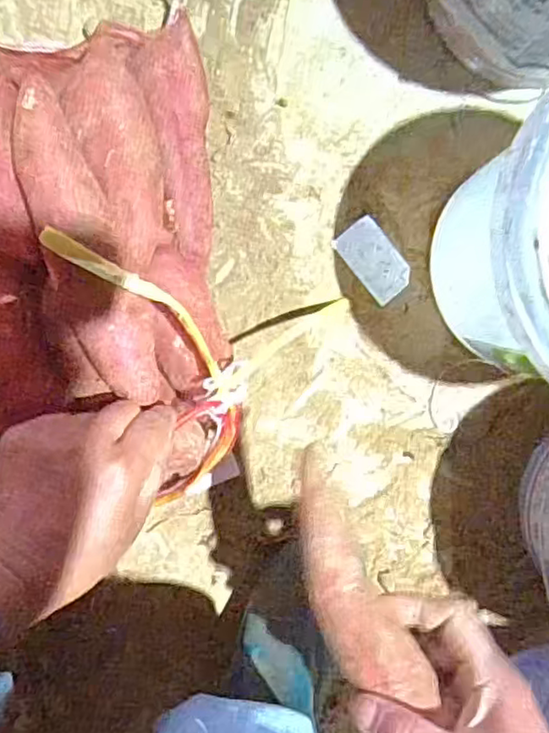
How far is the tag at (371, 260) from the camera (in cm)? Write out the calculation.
Edge pixels: (348, 227), (401, 293)
Physical size ≈ 6.6 cm
Size in pixels = √((401 - 348)² + (293 - 227)²) = 85 px
Focal length ≈ 620 px
Depth = focal length · physical size / size in pixels = 620 · 6.6 / 85 = 48.1 cm
